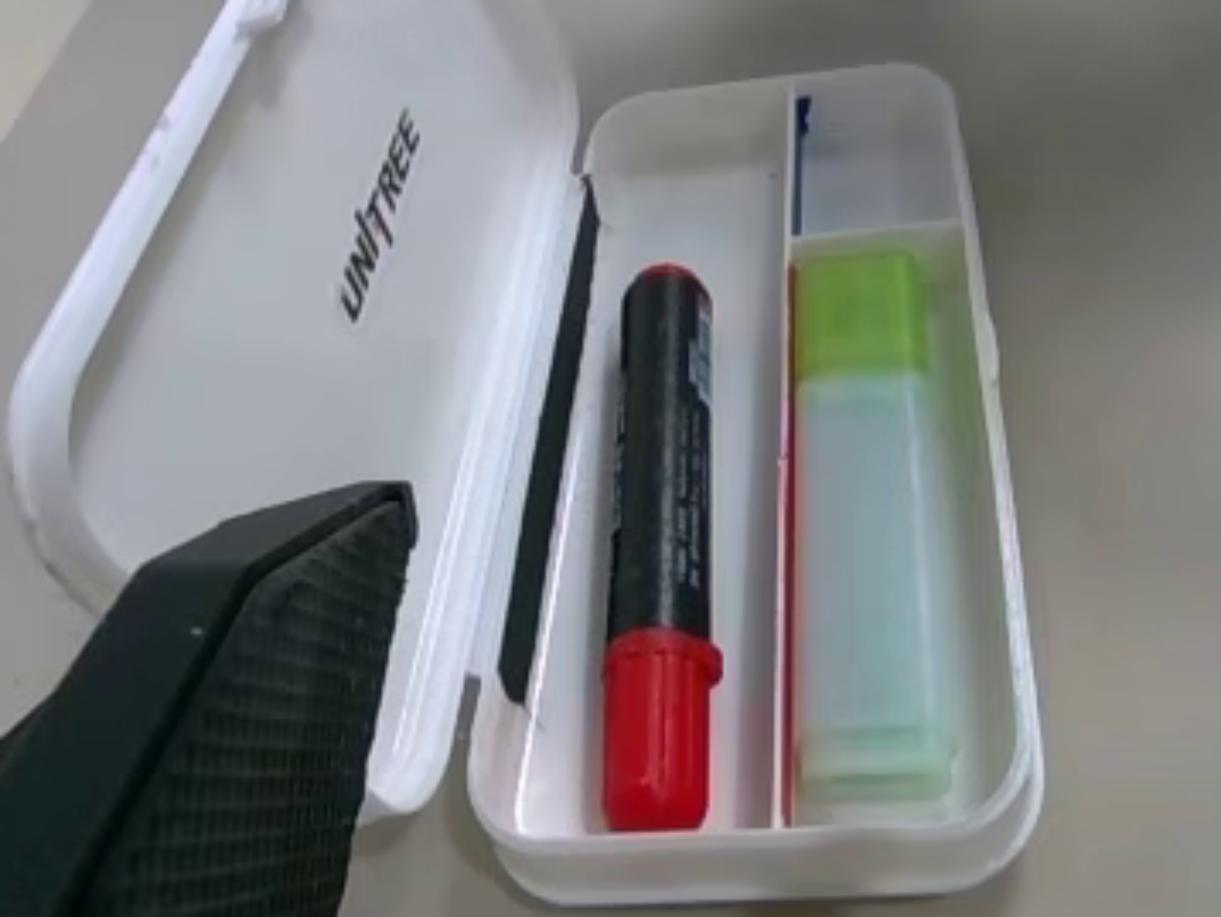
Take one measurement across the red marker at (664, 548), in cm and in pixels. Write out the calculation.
Actual span ≈ 1.6 cm
Edge pixels: (612, 548), (707, 548)
Span in pixels = 707 - 612 = 95 px
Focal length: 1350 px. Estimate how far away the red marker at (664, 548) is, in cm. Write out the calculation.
Depth = focal length · actual span / span in pixels = 1350 · 1.6 / 95 = 22.7 cm
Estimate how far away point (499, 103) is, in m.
0.279
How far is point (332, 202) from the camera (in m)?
0.209
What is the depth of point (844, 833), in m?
0.191
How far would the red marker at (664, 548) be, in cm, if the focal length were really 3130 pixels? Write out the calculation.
Depth = focal length · actual span / span in pixels = 3130 · 1.6 / 95 = 52.7 cm
